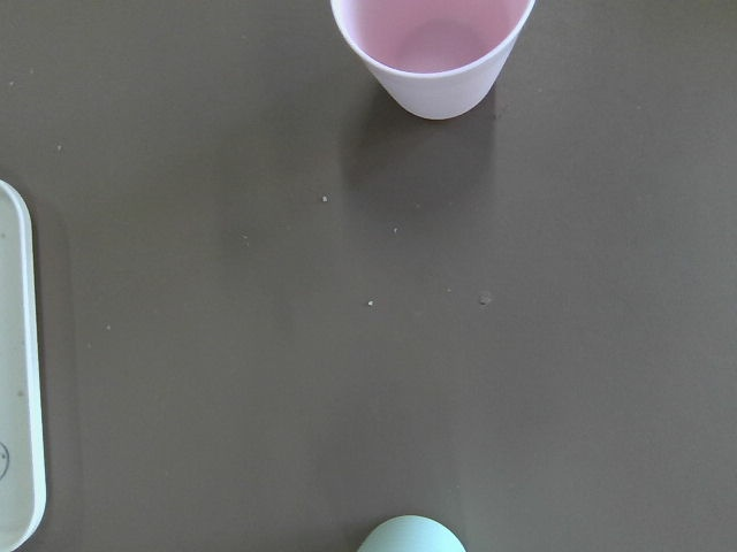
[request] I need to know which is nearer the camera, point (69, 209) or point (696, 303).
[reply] point (696, 303)
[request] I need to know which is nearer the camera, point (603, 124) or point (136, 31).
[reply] point (603, 124)
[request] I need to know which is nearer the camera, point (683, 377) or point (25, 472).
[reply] point (683, 377)
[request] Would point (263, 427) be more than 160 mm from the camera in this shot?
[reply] yep
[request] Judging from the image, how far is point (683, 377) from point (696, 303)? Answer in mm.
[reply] 36 mm
